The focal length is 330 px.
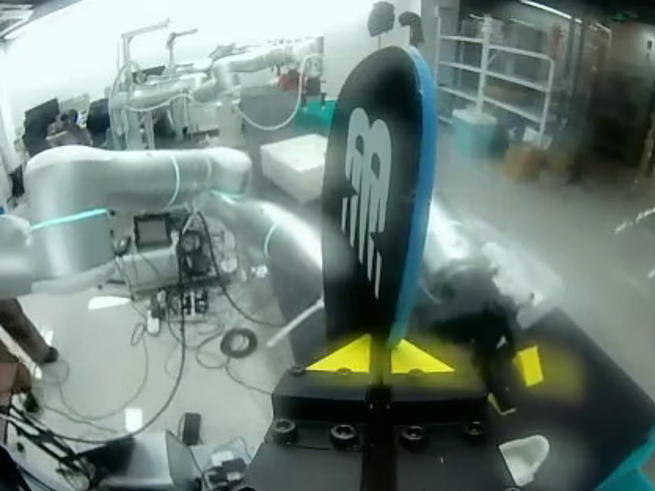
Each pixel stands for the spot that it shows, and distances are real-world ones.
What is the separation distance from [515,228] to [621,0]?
3672 millimetres

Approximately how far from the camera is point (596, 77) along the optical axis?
2.35 m

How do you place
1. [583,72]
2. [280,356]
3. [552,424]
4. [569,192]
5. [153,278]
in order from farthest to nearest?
[569,192] → [583,72] → [153,278] → [280,356] → [552,424]

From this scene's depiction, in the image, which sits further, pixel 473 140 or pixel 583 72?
pixel 473 140

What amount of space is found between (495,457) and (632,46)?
5439 mm

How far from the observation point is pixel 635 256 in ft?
6.35

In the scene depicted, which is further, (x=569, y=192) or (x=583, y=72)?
(x=569, y=192)

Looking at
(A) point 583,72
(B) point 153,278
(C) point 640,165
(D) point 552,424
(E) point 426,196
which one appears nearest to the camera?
(E) point 426,196

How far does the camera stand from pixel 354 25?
3.90m

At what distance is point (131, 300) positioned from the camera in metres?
1.95

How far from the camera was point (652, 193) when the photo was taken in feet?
9.08

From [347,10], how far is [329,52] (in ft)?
2.25

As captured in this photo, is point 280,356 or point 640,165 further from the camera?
point 640,165

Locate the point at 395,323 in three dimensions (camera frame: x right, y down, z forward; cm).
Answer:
(2.0, 2.4, 9.6)

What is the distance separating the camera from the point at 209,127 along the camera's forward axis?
13.126 feet

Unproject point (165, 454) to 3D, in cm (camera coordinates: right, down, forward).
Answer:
(-58.9, 72.0, 88.0)

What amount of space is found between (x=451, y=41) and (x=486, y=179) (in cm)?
259.5

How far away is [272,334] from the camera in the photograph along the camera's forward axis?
1730 millimetres

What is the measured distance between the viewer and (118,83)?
4.721 feet

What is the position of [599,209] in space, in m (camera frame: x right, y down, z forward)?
(2.787, -0.315, 2.573)

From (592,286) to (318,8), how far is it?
4.46 meters

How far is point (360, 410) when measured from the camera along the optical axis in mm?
77

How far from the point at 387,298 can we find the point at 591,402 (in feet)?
2.54
